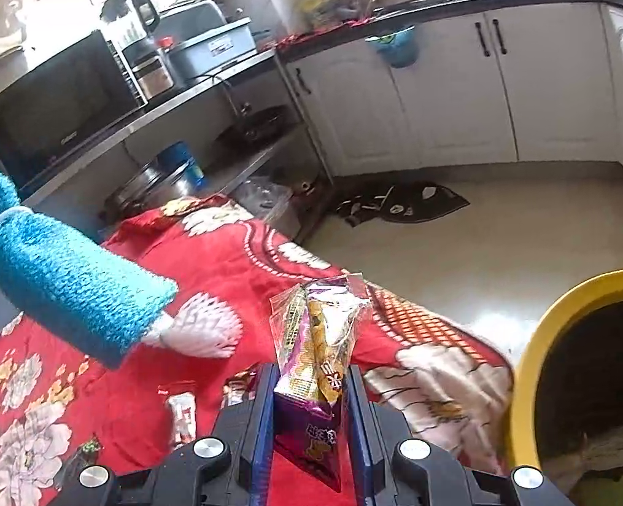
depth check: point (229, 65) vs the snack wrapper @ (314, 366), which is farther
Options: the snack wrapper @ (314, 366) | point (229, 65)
point (229, 65)

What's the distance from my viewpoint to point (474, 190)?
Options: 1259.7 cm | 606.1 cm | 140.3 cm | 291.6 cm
140.3 cm

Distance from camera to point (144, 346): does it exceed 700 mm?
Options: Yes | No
No

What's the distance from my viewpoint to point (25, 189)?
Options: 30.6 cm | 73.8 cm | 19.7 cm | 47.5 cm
73.8 cm

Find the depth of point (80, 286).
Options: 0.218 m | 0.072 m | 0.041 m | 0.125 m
0.125 m

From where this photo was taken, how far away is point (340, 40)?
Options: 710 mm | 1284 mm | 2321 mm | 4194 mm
1284 mm

